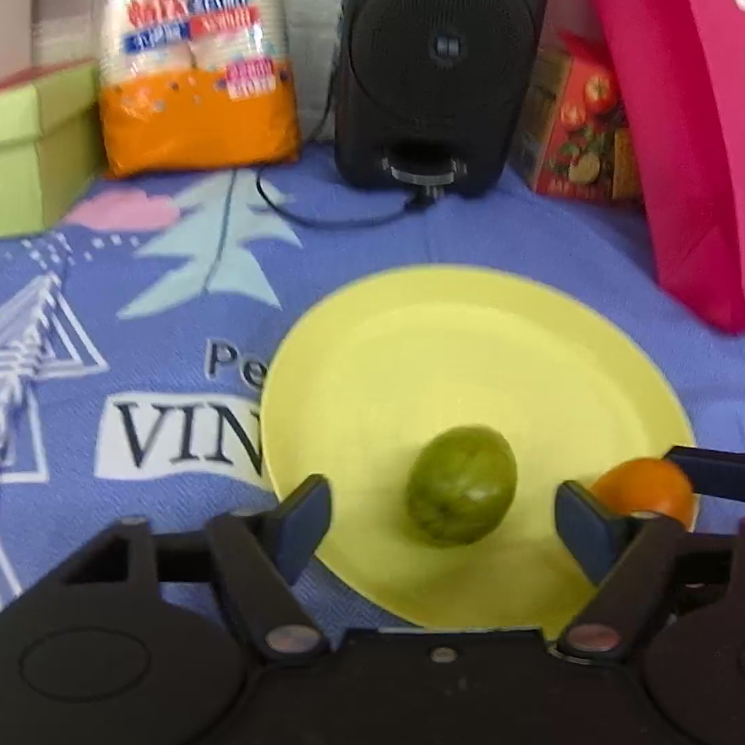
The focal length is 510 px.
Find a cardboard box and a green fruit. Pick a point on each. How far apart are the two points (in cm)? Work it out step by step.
Cardboard box: at (572, 142), depth ≈ 34.7 cm
Green fruit: at (462, 483), depth ≈ 14.9 cm
Gap in the image plane ≈ 22.1 cm
Depth gap = 34.7 - 14.9 = 19.8 cm
Straight-line distance = √(gap in the image plane² + depth gap²) = √(22.1² + 19.8²) = 29.7 cm
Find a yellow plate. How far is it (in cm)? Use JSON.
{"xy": [396, 359], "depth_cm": 22.9}
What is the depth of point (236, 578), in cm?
7.3
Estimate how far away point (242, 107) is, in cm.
29.3
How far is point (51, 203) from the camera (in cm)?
23.4
